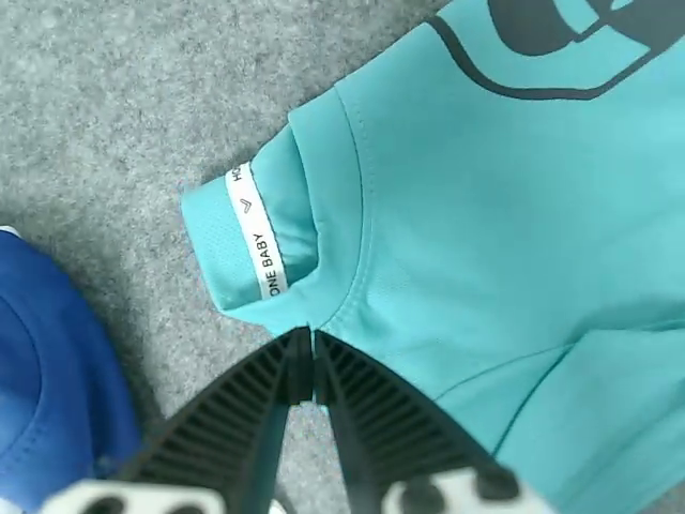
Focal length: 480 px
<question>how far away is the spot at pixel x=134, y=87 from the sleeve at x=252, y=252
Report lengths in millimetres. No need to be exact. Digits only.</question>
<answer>87</answer>
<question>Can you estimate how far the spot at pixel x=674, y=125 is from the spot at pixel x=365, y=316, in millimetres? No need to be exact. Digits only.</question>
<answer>134</answer>
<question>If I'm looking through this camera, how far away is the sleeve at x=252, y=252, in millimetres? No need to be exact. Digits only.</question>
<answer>176</answer>
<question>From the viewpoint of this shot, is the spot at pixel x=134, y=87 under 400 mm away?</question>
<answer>yes</answer>
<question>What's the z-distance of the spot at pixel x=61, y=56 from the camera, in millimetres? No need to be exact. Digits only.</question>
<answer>198</answer>
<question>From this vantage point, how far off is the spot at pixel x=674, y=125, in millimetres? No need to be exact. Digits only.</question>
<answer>178</answer>
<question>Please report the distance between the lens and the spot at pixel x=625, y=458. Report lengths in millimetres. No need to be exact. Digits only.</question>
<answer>193</answer>
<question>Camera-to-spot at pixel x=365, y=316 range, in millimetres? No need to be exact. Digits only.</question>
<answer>182</answer>
